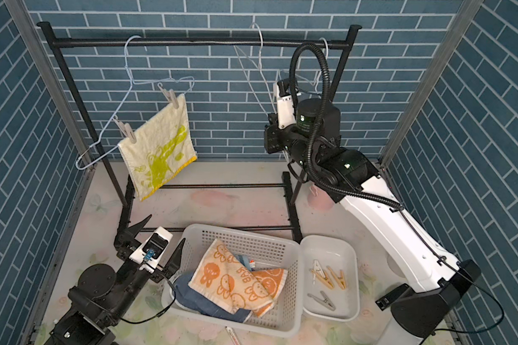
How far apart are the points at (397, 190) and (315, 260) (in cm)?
51.7
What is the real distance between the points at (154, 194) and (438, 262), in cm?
71.1
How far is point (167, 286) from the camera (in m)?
0.80
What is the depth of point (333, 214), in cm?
108.6
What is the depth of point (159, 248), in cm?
51.8
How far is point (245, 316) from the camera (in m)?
0.83
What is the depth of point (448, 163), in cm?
92.2
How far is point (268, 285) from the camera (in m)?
0.84
